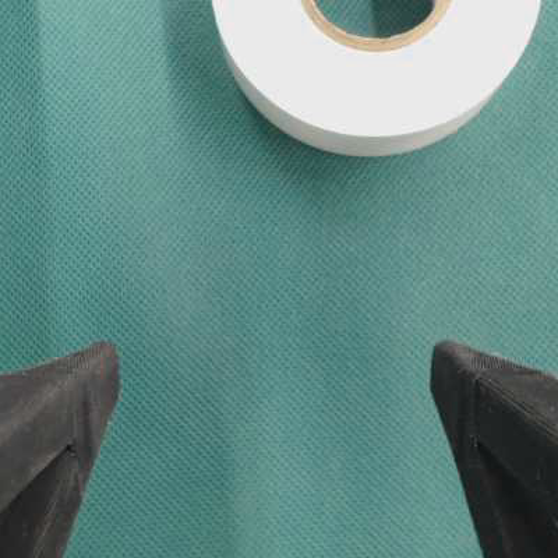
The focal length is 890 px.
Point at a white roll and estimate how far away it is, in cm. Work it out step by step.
Position in the image: (348, 94)
Endpoints: (236, 78), (505, 78)
Apparent span = 505 - 236 = 269 px
Physical span ≈ 6.1 cm
Distance from the camera = focal length × physical span / apparent span = 890 × 6.1 / 269 = 20.2 cm
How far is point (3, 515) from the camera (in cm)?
13.5
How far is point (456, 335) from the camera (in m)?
0.215
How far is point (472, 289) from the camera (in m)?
0.216
